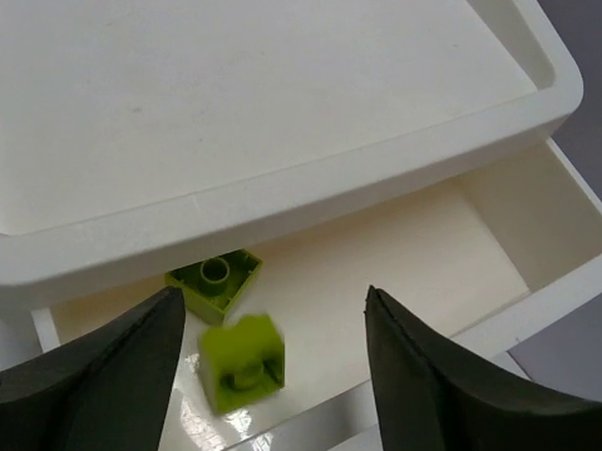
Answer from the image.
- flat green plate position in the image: Not visible.
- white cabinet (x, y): (208,63)
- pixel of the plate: No plate visible.
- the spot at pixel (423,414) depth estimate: 8.8 cm.
